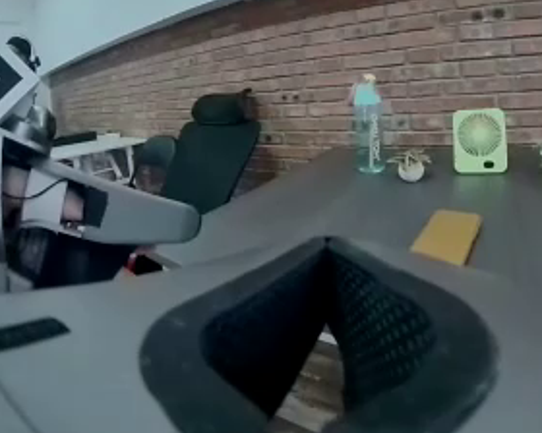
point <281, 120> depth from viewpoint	123 cm
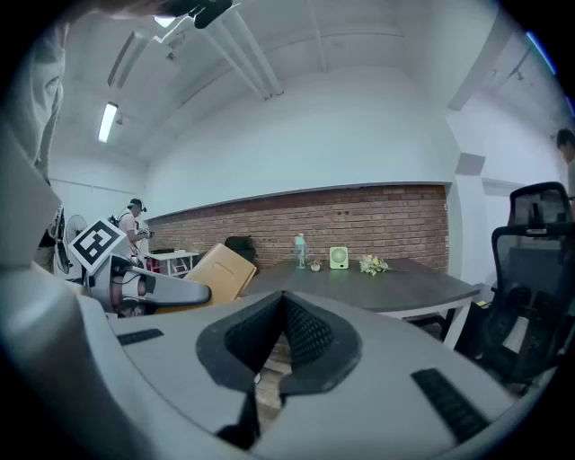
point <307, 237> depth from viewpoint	131 cm
